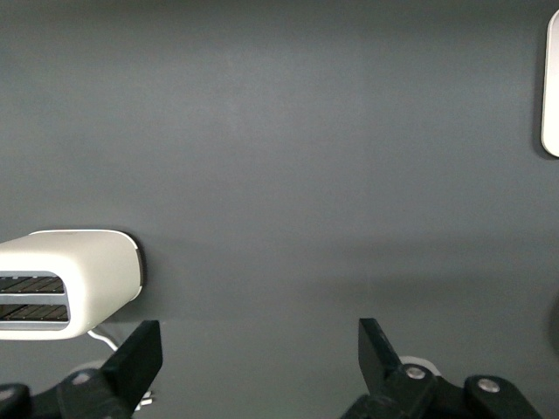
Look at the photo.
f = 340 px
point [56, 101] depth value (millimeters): 578
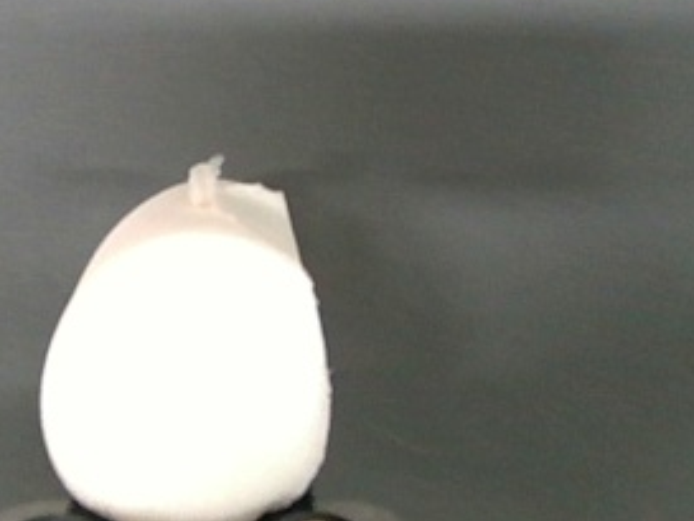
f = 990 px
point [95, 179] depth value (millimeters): 170
